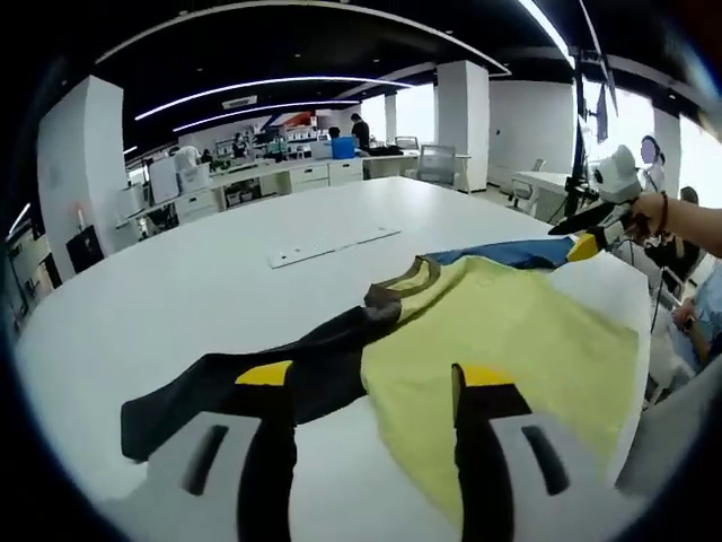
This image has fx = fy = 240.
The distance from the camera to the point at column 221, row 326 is 0.28 meters.
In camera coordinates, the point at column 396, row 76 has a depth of 4.62 meters.
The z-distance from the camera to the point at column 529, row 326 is 0.25 meters.
